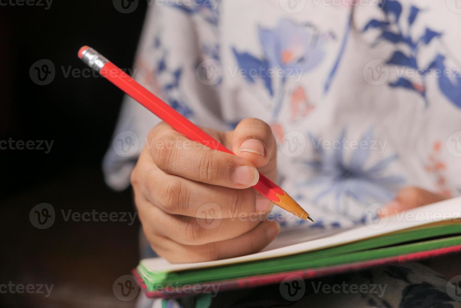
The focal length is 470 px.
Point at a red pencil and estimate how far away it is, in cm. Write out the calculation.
Position in the image: (179, 123)
Edge pixels: (80, 50), (312, 221)
Size in pixels = sqrt((312 - 80)**2 + (221 - 50)**2) = 288 px
True size ~ 16.0 cm
Distance from the camera = focal length * true size / size in pixels = 470 * 16.0 / 288 = 26.1 cm
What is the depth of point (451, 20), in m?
0.339
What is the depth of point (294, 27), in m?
0.385
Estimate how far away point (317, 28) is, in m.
0.375
